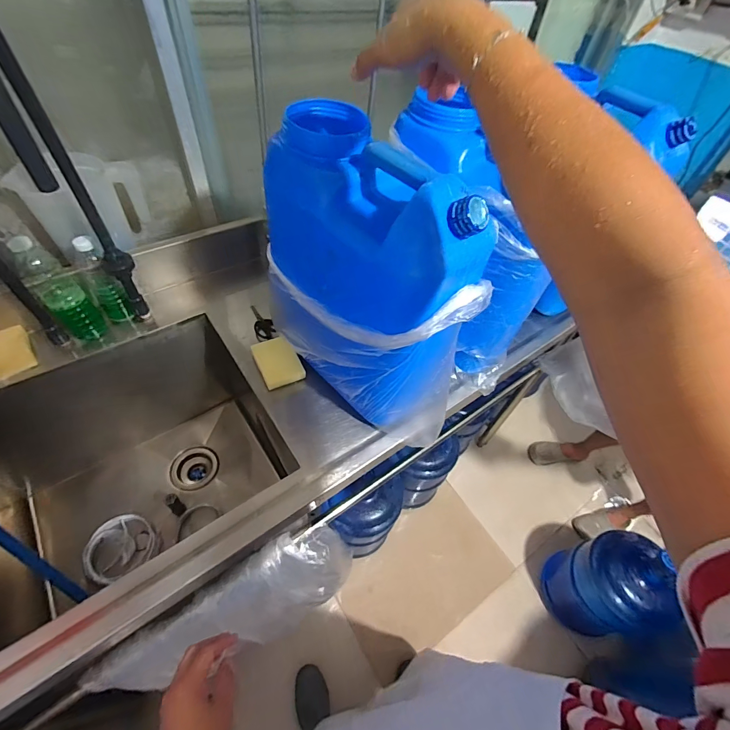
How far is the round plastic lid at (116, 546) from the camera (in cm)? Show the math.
Edge pixels: (83, 572), (154, 528)
Actual size ≈ 19.2 cm
Size in pixels = √((154 - 83)² + (572 - 528)²) = 84 px
Focal length ≈ 370 px
Distance = focal length · actual size / size in pixels = 370 · 19.2 / 84 = 84.6 cm
